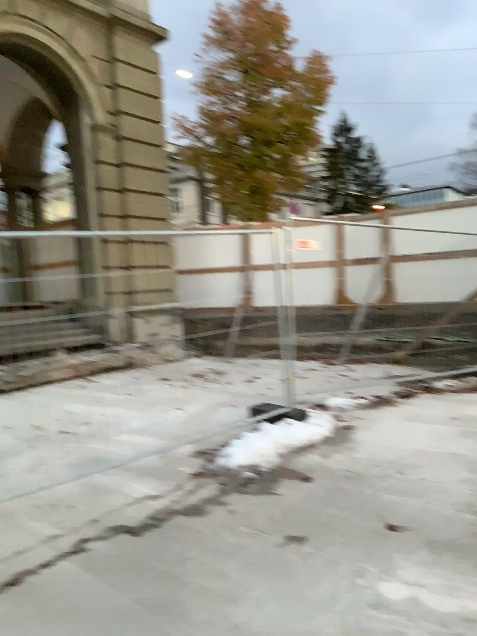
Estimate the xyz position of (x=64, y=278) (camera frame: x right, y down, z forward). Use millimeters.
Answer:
(-1283, -243, 3920)

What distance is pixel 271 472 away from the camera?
13.2 feet

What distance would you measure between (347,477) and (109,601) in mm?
1902

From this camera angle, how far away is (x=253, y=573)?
269 cm

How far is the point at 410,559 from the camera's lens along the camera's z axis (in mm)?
2705

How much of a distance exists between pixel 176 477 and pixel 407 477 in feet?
5.63

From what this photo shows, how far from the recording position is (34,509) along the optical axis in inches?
146

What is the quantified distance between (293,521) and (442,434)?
195 centimetres

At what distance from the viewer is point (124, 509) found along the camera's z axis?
3549 millimetres

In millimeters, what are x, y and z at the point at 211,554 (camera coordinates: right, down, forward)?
(-145, 1344, 2920)

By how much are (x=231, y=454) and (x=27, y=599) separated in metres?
1.97

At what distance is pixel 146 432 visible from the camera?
4.71m

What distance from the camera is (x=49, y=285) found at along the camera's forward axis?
3842mm

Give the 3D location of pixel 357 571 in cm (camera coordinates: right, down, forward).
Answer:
(60, 130, 263)

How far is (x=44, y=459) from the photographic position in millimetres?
4539

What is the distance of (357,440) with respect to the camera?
458 cm
